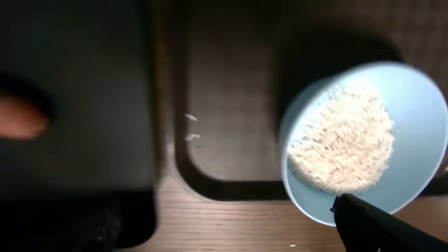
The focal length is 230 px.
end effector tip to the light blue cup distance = 161 mm
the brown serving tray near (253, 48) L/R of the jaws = right
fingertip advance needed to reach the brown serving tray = 107 mm
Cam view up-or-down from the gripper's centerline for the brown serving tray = up
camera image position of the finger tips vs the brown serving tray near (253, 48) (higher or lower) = lower
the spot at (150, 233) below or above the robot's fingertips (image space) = below
